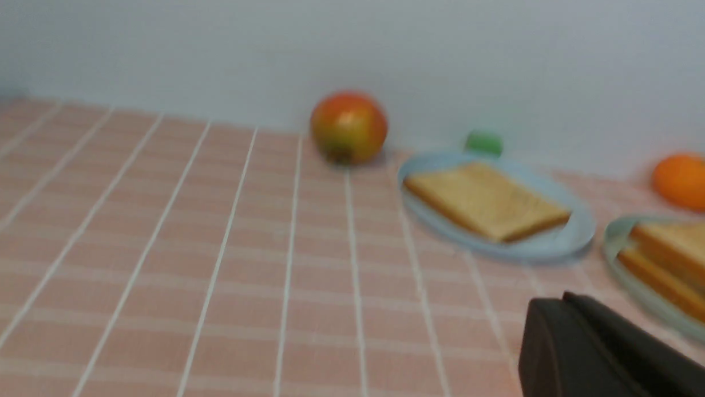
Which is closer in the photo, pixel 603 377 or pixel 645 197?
pixel 603 377

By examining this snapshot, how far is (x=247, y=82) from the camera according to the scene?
0.546 metres

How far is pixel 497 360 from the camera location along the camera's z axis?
352 millimetres

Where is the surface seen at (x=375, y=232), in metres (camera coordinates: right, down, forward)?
(0.020, 0.030, 0.459)

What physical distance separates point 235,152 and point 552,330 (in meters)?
0.466

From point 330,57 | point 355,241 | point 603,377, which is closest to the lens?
point 603,377

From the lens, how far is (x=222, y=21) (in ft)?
1.669

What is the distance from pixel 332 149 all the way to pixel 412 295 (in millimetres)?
187

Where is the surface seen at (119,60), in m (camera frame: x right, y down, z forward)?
(-0.235, -0.139, 0.530)

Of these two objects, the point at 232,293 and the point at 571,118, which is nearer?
the point at 232,293

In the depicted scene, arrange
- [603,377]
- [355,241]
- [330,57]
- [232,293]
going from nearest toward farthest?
[603,377] < [232,293] < [355,241] < [330,57]

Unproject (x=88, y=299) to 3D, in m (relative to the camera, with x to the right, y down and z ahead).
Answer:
(-0.159, 0.061, 0.316)

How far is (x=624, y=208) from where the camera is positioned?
22.21 inches

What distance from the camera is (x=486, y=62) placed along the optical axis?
54.4 cm

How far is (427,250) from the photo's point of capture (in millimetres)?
449

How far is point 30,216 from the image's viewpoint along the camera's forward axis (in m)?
0.374

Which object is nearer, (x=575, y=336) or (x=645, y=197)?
(x=575, y=336)

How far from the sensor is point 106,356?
0.281 meters

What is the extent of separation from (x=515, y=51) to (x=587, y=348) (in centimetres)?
49.8

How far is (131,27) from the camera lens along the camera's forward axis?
0.514 m

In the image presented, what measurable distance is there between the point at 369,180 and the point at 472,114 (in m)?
0.142

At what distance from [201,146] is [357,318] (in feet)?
0.875

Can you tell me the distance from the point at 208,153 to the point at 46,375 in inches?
11.31
